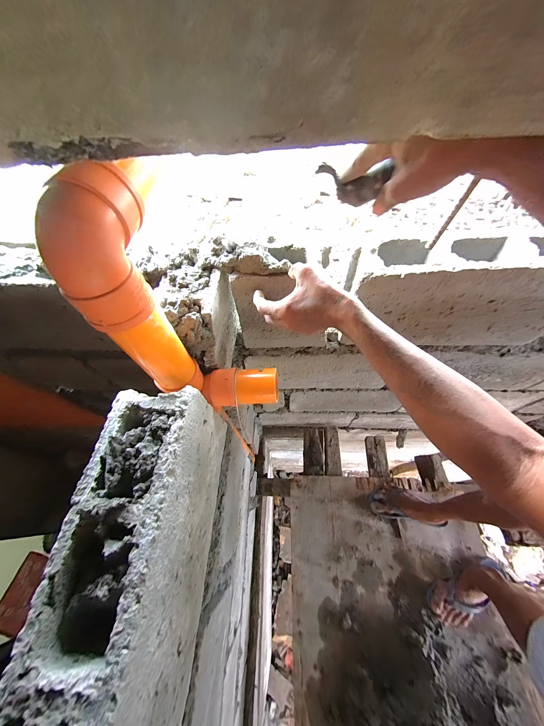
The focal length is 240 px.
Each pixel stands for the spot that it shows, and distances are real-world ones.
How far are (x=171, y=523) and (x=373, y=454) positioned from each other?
87.8 cm

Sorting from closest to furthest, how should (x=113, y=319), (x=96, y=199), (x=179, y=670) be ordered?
(x=96, y=199) → (x=113, y=319) → (x=179, y=670)

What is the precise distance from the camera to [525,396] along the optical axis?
0.738 metres

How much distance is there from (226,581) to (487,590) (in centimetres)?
69.1

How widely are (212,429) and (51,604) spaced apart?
21.8cm

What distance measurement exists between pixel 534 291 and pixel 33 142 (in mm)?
618

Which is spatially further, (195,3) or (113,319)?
(113,319)

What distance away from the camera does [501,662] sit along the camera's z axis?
2.110 ft

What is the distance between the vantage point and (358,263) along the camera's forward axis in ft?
1.377

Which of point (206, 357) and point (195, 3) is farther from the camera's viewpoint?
point (206, 357)

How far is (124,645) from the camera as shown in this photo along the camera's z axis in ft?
0.571

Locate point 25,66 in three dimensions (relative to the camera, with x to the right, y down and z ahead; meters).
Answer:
(-0.126, -0.151, 0.121)

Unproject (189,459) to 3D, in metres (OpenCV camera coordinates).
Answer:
(-0.098, 0.115, 0.283)

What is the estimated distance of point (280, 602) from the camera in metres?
2.078

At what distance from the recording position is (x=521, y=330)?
1.507 ft

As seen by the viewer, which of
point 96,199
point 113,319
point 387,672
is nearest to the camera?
point 96,199

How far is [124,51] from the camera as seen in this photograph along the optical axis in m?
0.116

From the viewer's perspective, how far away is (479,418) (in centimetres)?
20.7

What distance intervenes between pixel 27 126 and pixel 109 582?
0.330m

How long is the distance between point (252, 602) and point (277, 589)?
5.981 ft

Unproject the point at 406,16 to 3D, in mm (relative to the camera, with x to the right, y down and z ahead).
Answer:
(60, -155, 106)

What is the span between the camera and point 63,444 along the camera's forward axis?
1534mm

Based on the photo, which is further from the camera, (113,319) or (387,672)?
(387,672)
